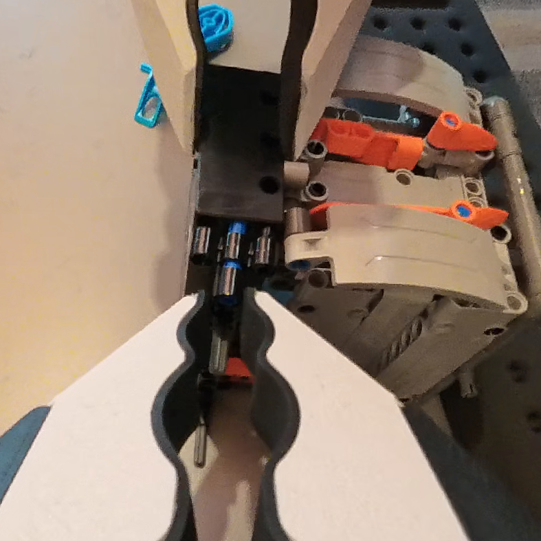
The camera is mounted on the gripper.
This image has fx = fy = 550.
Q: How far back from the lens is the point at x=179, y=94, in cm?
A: 15.1 centimetres
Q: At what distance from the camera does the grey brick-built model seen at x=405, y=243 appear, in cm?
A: 15.7 centimetres
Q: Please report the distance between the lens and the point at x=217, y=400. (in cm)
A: 22.8 centimetres
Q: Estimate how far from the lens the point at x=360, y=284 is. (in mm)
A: 146 millimetres
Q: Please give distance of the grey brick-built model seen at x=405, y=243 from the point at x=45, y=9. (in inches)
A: 11.2 inches
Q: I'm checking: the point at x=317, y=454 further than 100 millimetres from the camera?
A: no
